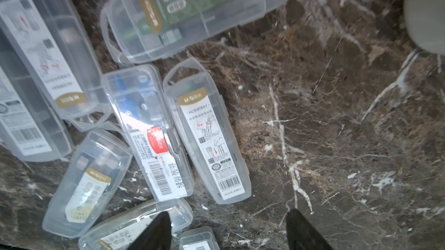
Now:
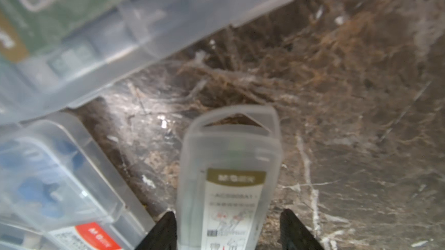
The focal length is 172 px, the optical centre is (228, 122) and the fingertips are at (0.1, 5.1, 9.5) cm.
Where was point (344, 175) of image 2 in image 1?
[297, 115]
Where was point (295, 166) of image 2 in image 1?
[269, 107]
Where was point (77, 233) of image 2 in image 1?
[146, 135]
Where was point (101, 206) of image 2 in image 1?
[165, 116]
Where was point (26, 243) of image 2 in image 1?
[107, 148]
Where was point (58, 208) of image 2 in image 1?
[141, 115]
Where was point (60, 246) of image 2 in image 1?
[132, 145]
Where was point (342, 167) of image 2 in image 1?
[295, 109]
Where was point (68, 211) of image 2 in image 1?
[147, 117]
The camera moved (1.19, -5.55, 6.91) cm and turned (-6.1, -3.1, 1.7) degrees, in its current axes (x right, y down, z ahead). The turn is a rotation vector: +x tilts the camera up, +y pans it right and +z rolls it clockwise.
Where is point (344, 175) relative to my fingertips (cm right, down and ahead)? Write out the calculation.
Match in image 1: (297, 115)
Lens distortion: small
Corrected for the turn = (297, 115) rotated by (6.1, 3.1, -1.7) degrees = (308, 94)
Disparity in y = 94 - 175 = -81 px
Pixels from centre = 94 - 122 = -28 px
Depth = (focal length × move down - pixels from centre × move ahead) / disparity = (172 × (-5.55) - (-28) × 6.91) / (-81) = (-954.6 - (-193.48)) / (-81) = -761.12 / (-81) = 9.4 cm
Right of the camera ≈ 6.3 cm
Down from the camera ≈ 2.7 cm
Offset = (right, down, depth) - fingertips = (6.3, 2.7, 9.4) - (0.1, 5.1, 9.5) = (6.2, -2.4, -0.1) cm
Would the fingertips close on that exact spot? no
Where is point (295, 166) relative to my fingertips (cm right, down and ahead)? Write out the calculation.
Match in image 1: (269, 107)
Lens distortion: small
Corrected for the turn = (269, 107) rotated by (6.1, 3.1, -1.7) degrees = (279, 87)
Disparity in y = 87 - 166 = -79 px
Pixels from centre = 87 - 122 = -35 px
Depth = (focal length × move down - pixels from centre × move ahead) / disparity = (172 × (-5.55) - (-35) × 6.91) / (-79) = (-954.6 - (-241.85)) / (-79) = -712.75 / (-79) = 9.0 cm
Right of the camera = (x - centre x) × depth / focal length = (295 - 228) × 9.0 / 172 = 3.5 cm
Down from the camera = (y - centre y) × depth / focal length = (166 - 122) × 9.0 / 172 = 2.3 cm
Offset = (right, down, depth) - fingertips = (3.5, 2.3, 9.0) - (0.1, 5.1, 9.5) = (3.4, -2.8, -0.5) cm
Would the fingertips close on that exact spot? no
